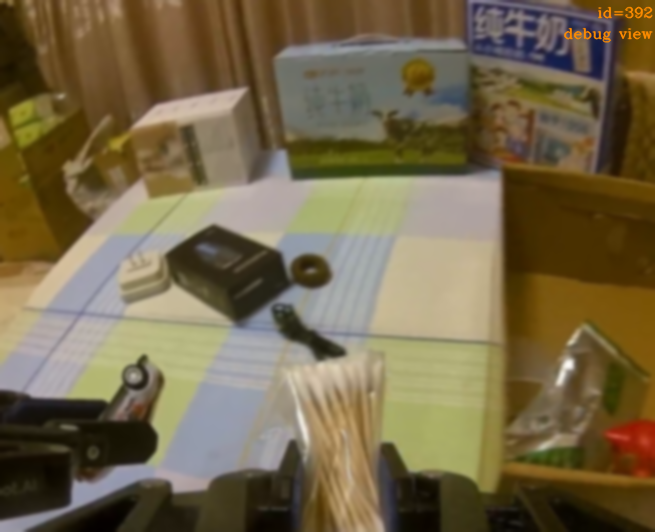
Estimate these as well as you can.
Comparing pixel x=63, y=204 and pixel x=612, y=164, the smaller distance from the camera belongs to pixel x=612, y=164.
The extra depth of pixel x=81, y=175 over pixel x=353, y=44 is 21.4 inches.
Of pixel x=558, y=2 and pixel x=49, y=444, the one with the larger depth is pixel x=558, y=2.
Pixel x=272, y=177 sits 29.5 inches from the camera.
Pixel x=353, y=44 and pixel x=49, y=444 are 26.2 inches apart.
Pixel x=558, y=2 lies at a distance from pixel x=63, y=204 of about 53.1 inches.
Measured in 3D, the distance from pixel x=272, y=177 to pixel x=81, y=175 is 30.0 inches.
